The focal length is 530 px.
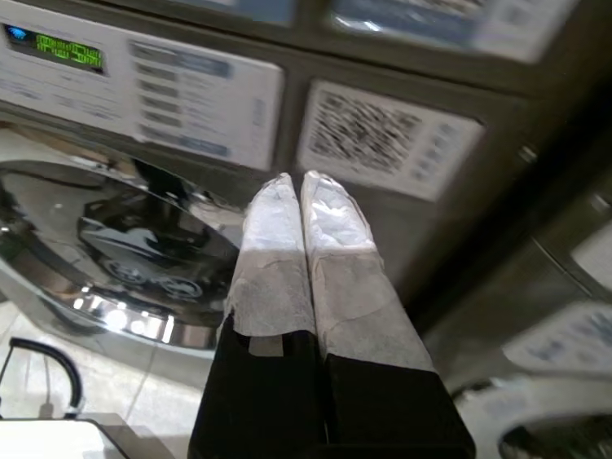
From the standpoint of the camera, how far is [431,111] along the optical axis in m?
0.311

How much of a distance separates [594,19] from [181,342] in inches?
27.36

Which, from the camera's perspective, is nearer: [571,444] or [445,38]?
[445,38]

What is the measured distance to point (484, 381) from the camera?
0.587 meters

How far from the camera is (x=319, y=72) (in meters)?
0.298

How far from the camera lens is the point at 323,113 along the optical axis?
1.081ft

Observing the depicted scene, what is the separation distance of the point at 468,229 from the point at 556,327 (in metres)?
0.103

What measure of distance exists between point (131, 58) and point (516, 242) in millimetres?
320

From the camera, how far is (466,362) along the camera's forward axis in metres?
0.577

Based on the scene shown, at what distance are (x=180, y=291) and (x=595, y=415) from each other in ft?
1.577

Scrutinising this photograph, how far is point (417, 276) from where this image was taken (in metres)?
0.525

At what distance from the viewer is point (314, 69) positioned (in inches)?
11.70

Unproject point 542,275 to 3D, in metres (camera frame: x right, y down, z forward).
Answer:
(0.177, 0.035, 0.420)

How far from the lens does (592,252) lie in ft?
1.215

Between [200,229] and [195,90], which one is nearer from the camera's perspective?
[195,90]

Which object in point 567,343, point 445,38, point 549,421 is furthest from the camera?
point 549,421

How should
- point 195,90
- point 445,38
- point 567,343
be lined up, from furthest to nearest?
point 567,343 → point 195,90 → point 445,38

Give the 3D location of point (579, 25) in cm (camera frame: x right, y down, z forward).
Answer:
(12.3, -9.2, 24.8)

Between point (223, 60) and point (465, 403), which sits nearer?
point (223, 60)

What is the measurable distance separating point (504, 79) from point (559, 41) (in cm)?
3.2

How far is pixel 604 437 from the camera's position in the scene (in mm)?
627

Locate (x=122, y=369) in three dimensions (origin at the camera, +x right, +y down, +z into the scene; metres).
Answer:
(-0.402, 0.305, 1.130)

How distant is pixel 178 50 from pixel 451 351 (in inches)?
17.19
